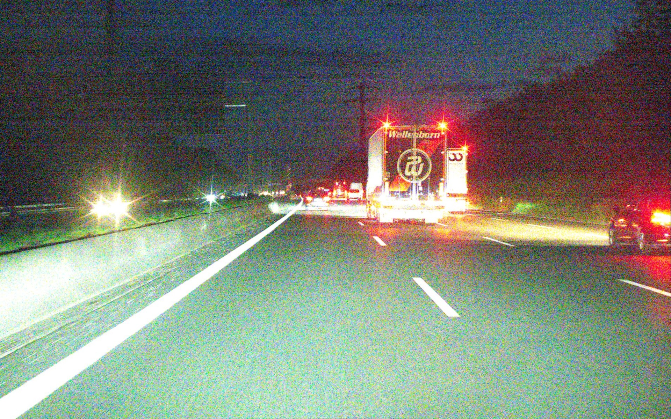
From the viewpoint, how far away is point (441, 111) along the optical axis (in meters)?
45.9

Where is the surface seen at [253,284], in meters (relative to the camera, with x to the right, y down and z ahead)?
(-1.29, 1.28, 19.39)

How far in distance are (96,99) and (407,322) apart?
216ft

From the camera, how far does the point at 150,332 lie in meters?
12.9

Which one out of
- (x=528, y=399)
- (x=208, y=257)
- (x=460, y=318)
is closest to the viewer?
(x=528, y=399)

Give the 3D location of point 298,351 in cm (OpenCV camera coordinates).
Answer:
(-33, 139, 1142)

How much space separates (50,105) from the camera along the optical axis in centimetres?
7741

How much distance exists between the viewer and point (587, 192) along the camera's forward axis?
7518 cm

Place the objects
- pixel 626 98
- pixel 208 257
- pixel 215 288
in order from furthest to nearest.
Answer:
pixel 626 98
pixel 208 257
pixel 215 288

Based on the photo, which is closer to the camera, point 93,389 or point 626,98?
point 93,389

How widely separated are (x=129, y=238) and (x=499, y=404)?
11.9 metres

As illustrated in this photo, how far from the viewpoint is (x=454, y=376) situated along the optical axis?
9907mm

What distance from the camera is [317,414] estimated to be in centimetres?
824

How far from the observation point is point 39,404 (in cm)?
860

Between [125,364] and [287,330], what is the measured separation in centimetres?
296

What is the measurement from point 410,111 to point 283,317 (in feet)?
104

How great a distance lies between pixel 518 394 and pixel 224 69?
233ft

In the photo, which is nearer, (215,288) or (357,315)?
(357,315)

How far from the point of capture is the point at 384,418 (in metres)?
8.19

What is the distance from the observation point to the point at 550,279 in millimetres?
20913

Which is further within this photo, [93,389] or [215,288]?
[215,288]

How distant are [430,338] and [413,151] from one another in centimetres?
3356

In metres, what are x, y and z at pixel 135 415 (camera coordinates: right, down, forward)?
(-1.35, 1.43, 8.16)
